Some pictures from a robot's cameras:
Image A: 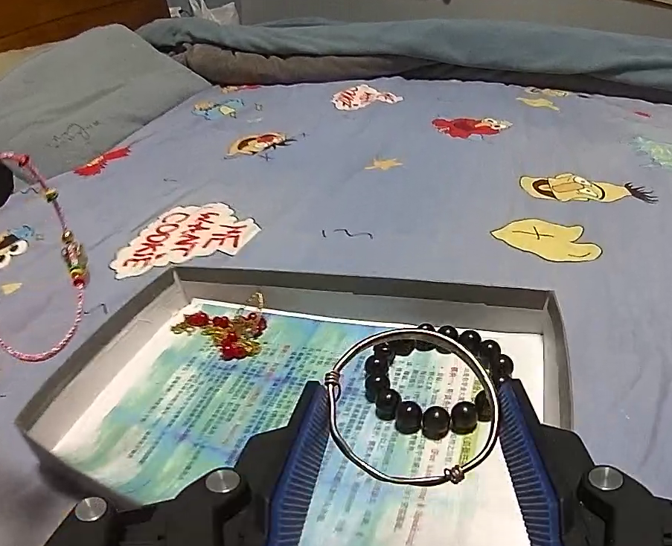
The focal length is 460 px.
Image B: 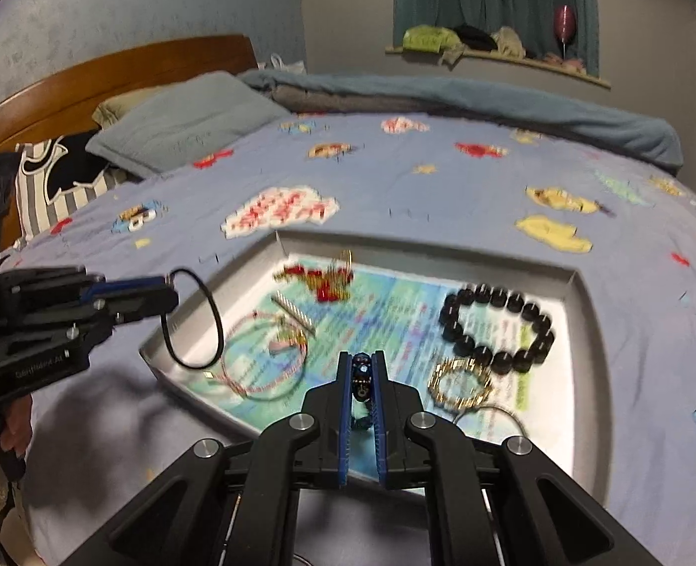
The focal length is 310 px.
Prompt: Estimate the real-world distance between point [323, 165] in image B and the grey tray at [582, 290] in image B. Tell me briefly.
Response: The distance is about 50.5 centimetres.

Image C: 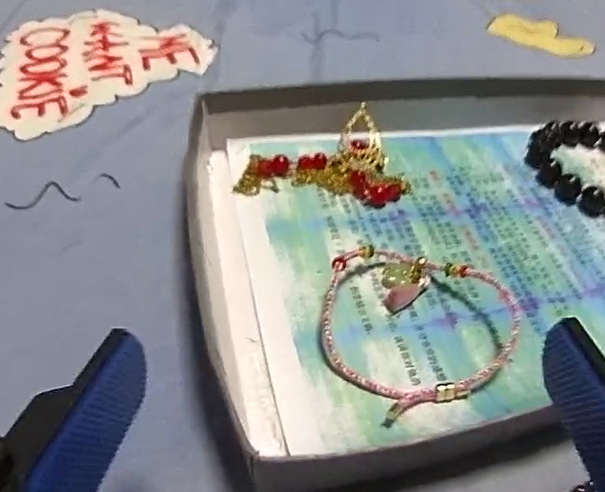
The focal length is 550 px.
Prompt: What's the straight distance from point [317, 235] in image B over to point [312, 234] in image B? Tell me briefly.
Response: My estimate is 0.5 centimetres.

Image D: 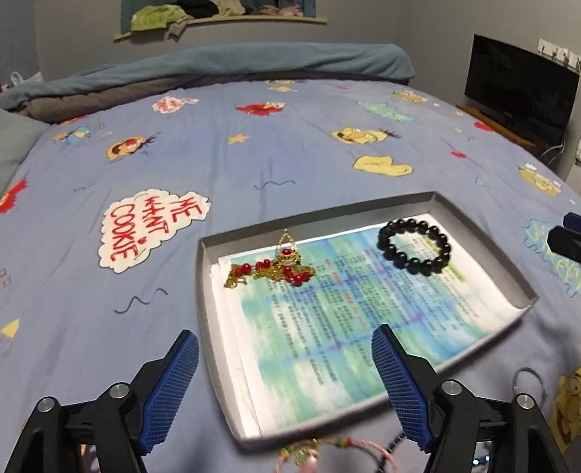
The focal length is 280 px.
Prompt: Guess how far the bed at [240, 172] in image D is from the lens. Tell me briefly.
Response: 41.9 centimetres from the camera.

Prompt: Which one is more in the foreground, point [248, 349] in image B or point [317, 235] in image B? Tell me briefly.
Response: The nearer one is point [248, 349] in image B.

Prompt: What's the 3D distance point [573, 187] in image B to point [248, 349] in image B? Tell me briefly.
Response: They're about 56.4 centimetres apart.

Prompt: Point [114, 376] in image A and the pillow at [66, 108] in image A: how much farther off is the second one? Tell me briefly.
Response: Close to 54.4 centimetres.

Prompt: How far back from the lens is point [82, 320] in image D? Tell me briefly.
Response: I'd say 21.4 centimetres.

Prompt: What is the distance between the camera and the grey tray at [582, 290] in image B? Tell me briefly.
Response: It's about 18.3 centimetres away.

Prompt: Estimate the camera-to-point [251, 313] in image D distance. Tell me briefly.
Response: Somewhere near 23.6 centimetres.

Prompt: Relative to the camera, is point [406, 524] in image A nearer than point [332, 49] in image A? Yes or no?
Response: Yes

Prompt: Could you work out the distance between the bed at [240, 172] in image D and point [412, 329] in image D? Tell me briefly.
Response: Somewhere around 32.2 centimetres.

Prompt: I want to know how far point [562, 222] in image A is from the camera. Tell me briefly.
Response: It's about 39.6 centimetres away.

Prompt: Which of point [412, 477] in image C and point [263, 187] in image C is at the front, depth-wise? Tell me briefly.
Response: Going with point [412, 477] in image C.

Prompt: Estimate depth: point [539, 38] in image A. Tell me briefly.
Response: Around 93.8 centimetres.

